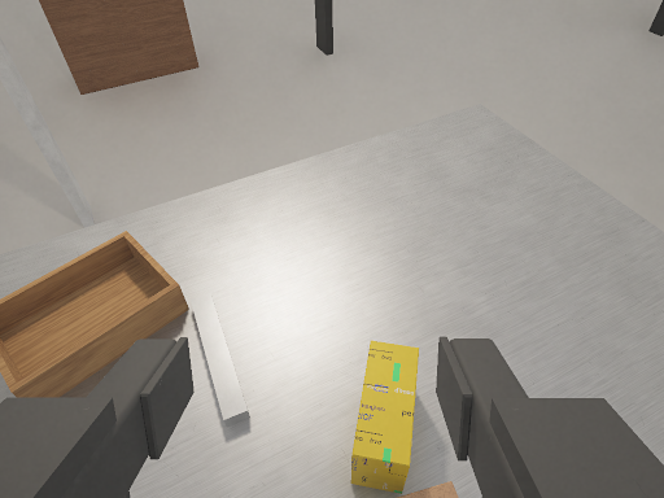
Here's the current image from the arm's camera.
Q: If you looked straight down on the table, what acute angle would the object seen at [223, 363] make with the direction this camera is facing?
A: 22 deg
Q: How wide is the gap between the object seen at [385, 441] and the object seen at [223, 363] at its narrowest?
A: 3.7 in
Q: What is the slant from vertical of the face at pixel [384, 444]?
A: 90 deg
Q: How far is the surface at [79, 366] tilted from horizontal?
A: 90 deg
